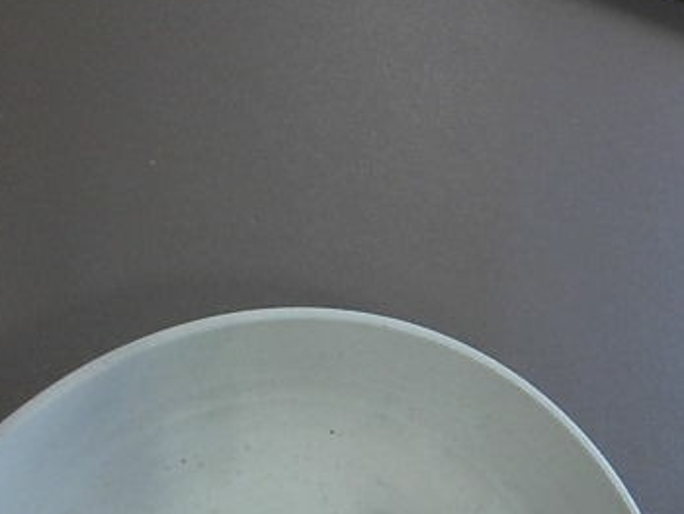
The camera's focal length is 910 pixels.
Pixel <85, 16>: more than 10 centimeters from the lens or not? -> yes
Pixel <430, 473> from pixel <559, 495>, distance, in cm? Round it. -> The distance is about 4 centimeters.
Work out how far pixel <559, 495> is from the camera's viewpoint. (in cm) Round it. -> 24 centimeters or so.
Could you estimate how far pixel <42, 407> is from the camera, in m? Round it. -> Approximately 0.20 meters.
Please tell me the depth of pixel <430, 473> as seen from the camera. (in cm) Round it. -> Looks like 24 centimeters.
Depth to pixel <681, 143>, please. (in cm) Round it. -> Around 31 centimeters.
